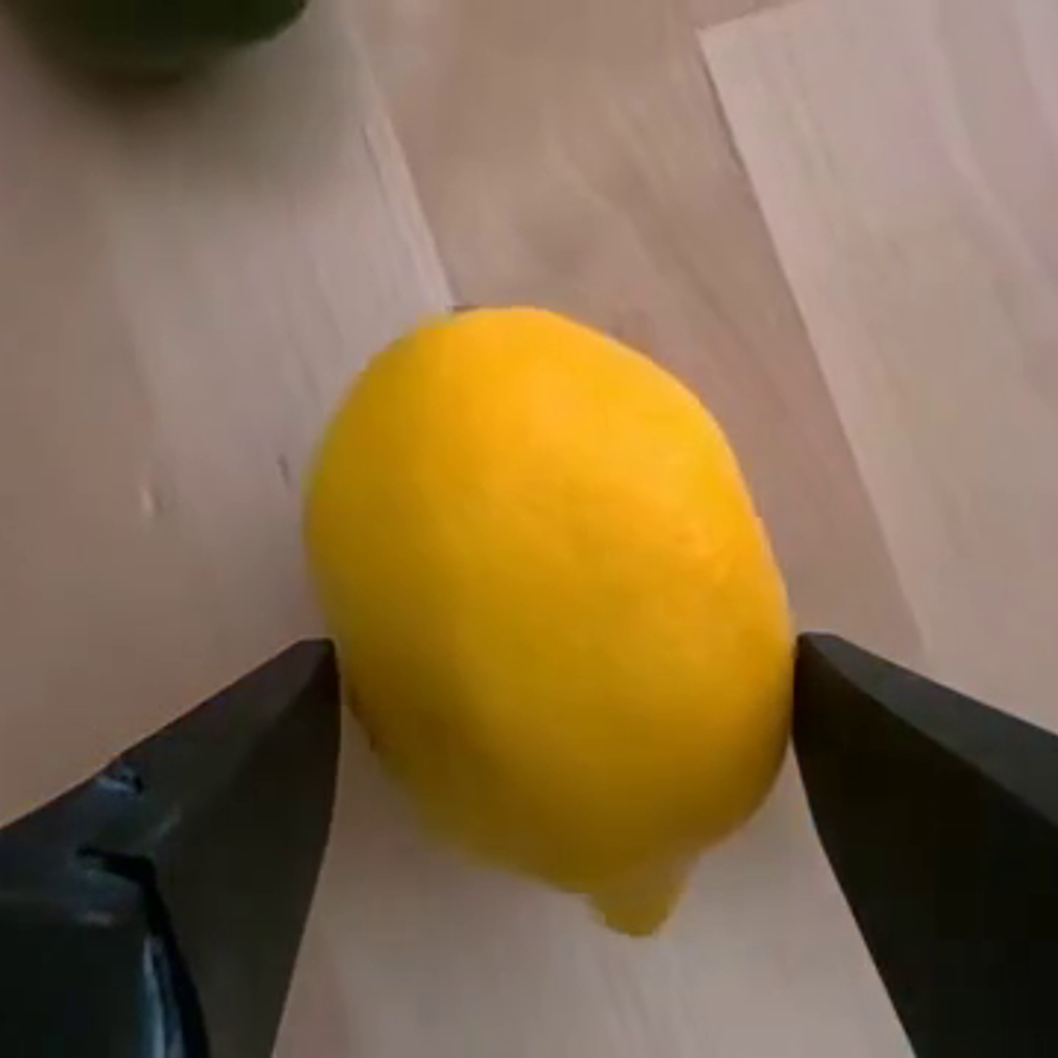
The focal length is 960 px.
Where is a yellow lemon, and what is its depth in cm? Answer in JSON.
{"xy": [539, 553], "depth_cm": 9.3}
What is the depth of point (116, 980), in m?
0.055
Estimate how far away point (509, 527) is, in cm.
9.3
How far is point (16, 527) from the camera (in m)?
0.135
